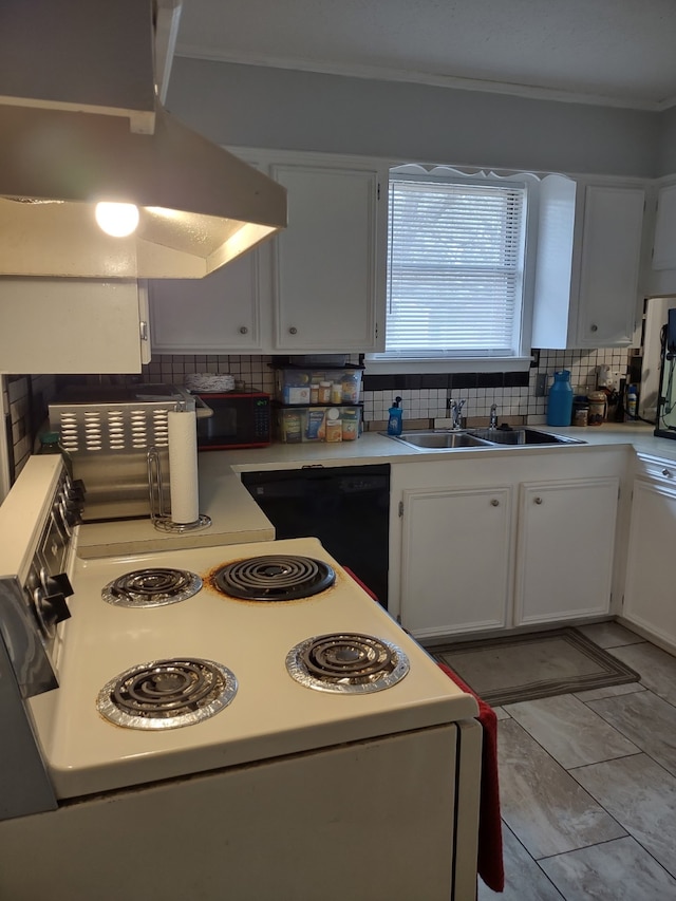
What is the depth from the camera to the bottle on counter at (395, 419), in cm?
343.0
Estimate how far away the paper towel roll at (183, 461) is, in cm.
187.6
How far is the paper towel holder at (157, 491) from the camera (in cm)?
196.6
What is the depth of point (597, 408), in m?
3.756
